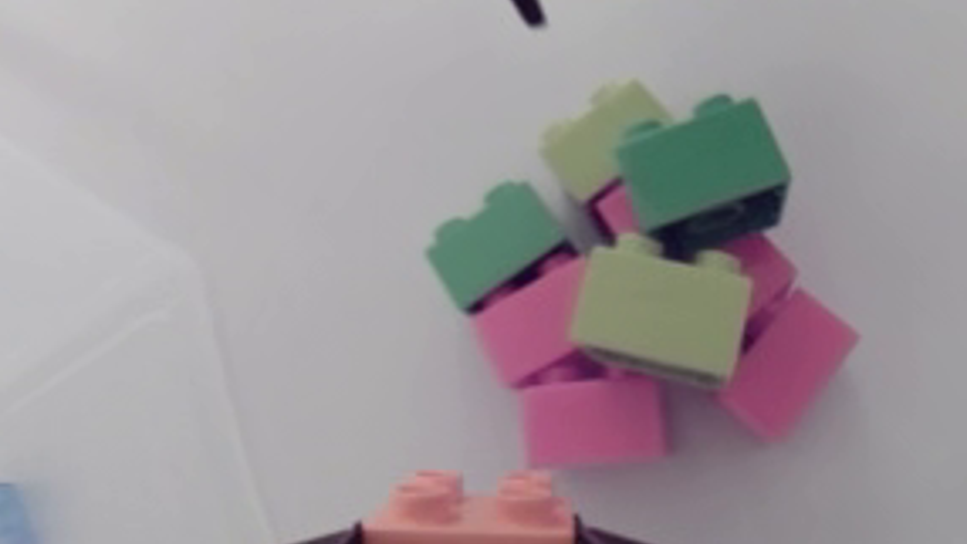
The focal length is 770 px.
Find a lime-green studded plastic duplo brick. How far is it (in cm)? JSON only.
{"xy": [657, 315], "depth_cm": 13.9}
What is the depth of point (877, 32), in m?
0.192
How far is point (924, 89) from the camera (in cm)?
18.5
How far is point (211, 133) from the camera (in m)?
0.259
